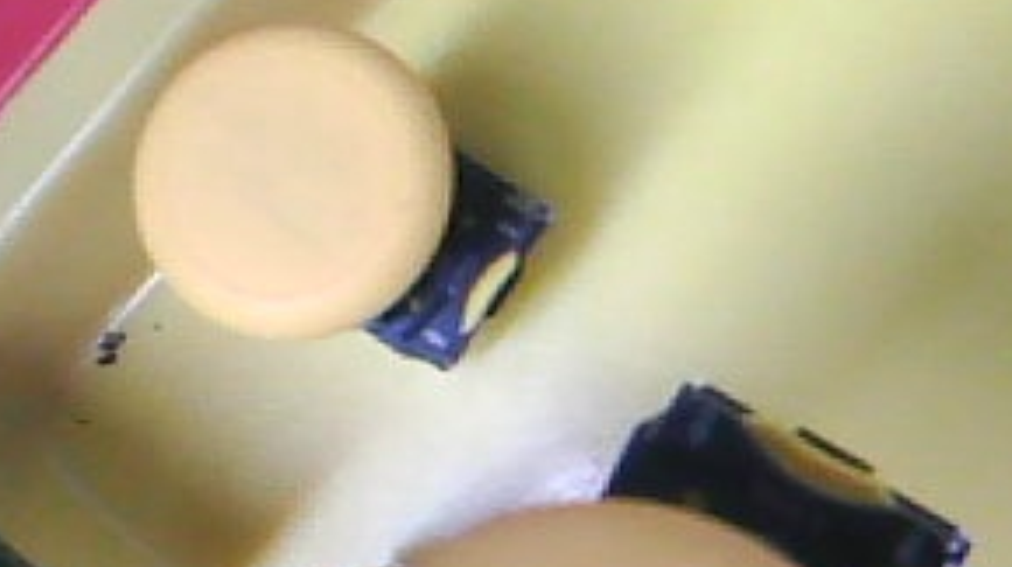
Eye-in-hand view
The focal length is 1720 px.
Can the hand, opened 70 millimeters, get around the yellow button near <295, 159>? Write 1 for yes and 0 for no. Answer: 1
